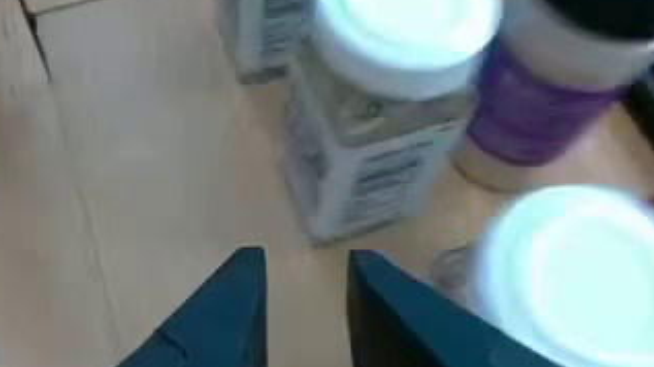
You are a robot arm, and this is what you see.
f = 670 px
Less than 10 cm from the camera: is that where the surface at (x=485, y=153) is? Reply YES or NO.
NO.
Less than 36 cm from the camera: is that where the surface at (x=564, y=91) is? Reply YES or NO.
YES.
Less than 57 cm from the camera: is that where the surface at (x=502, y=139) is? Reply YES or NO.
YES.
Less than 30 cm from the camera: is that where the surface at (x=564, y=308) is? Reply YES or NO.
YES.
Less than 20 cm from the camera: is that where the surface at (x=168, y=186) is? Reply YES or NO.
NO.
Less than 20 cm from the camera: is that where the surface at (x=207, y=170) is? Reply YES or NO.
NO.
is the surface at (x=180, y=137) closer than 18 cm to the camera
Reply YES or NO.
NO.
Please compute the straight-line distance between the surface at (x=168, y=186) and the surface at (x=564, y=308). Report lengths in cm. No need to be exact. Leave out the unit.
16
